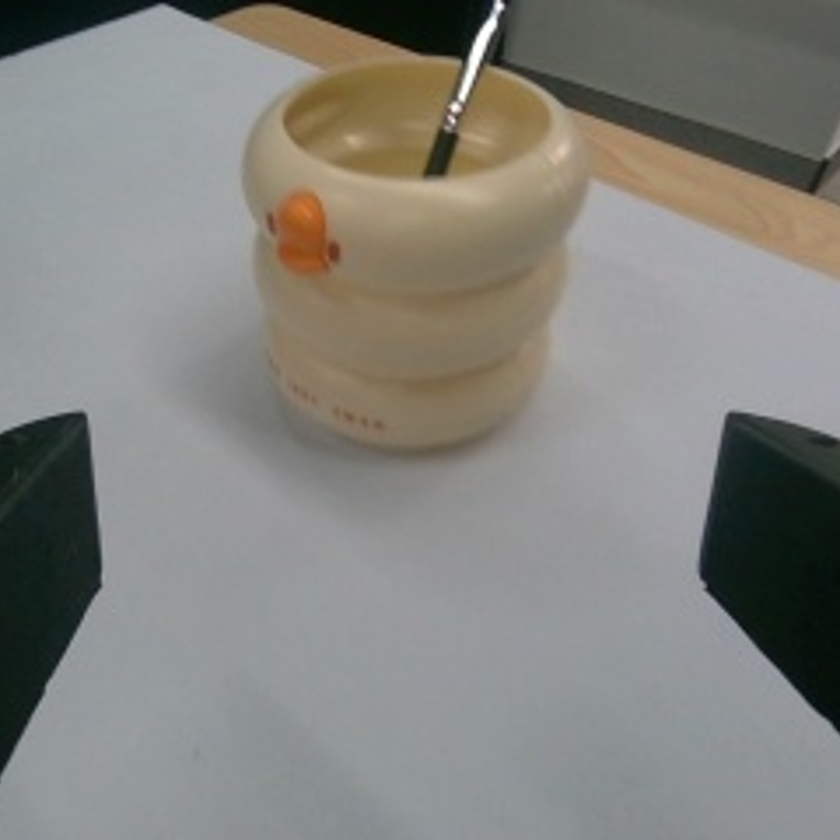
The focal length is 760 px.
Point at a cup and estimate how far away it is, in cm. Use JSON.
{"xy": [411, 260], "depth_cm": 19.8}
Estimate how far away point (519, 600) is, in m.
0.222
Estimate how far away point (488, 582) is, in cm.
22.7
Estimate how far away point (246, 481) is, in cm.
25.6
